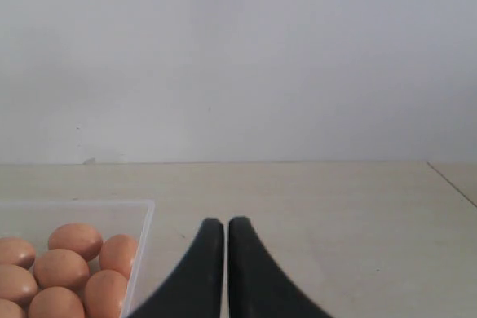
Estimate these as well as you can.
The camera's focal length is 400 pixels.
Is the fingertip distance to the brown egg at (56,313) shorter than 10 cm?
No
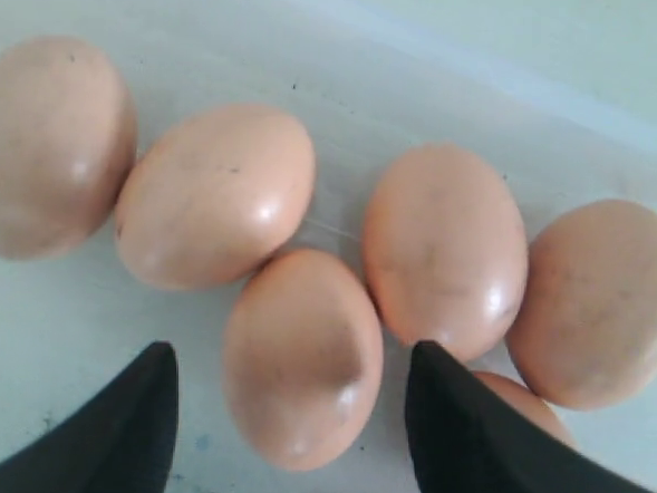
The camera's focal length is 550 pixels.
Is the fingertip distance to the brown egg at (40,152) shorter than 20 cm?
Yes
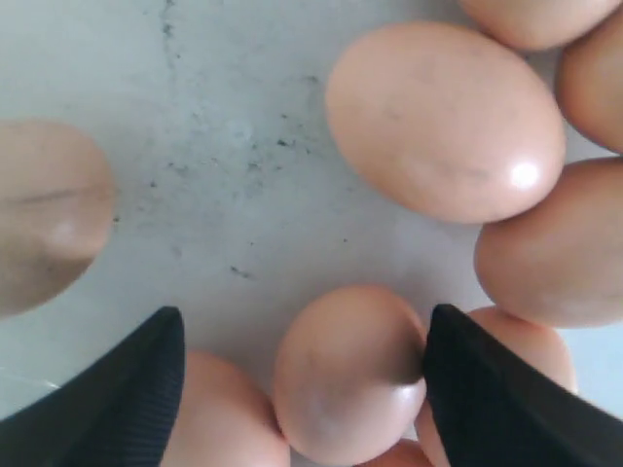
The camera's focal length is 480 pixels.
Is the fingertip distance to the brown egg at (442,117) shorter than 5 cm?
No
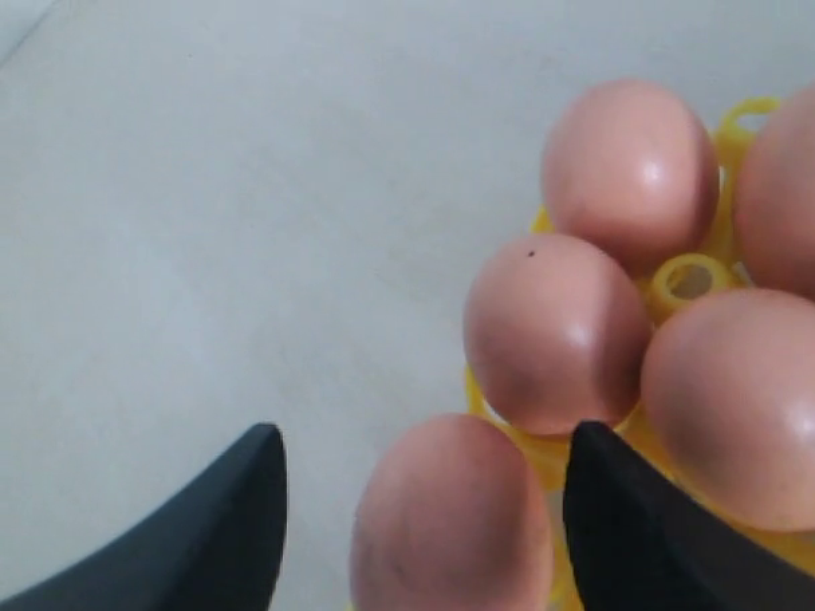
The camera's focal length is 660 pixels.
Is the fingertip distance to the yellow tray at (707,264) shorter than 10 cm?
Yes
